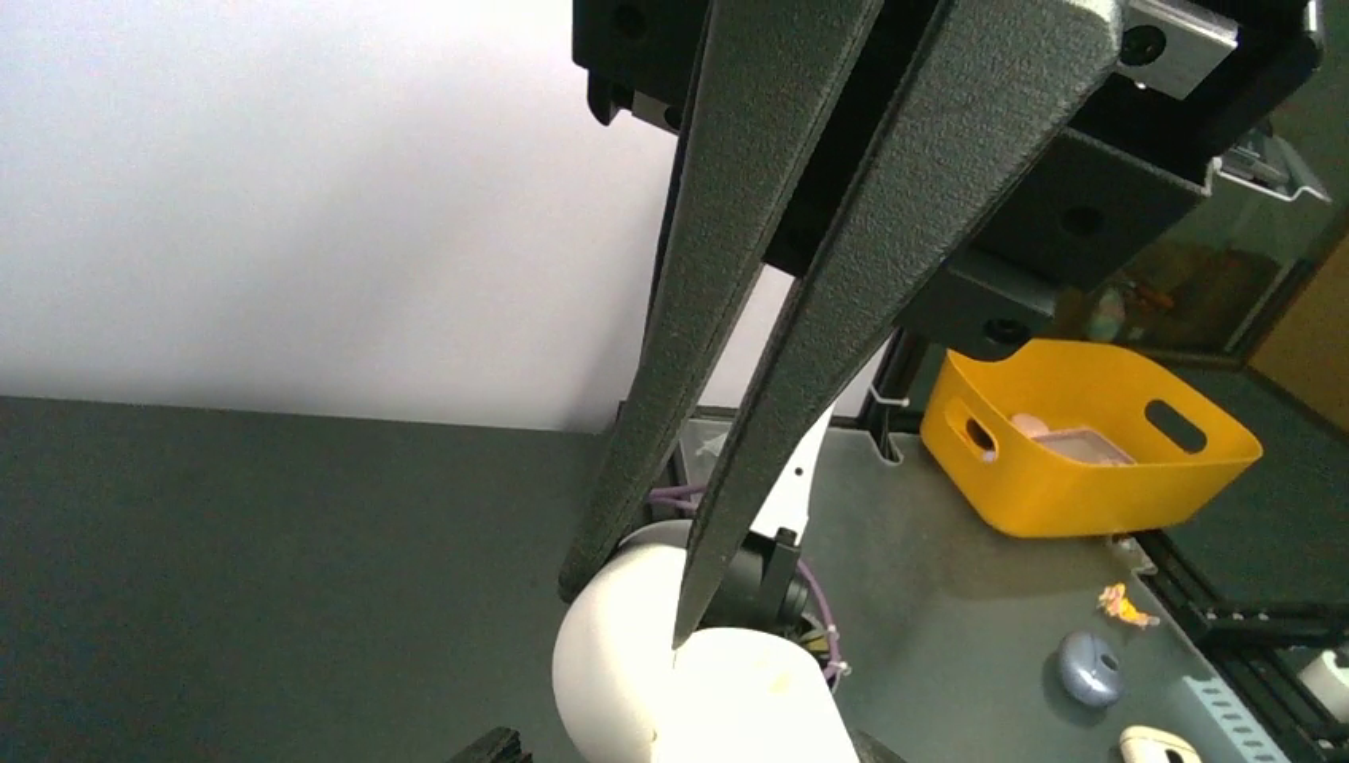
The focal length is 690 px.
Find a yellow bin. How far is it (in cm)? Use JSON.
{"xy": [1084, 385], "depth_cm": 85.2}
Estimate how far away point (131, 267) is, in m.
0.59
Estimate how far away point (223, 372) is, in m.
0.66
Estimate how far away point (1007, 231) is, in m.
0.12
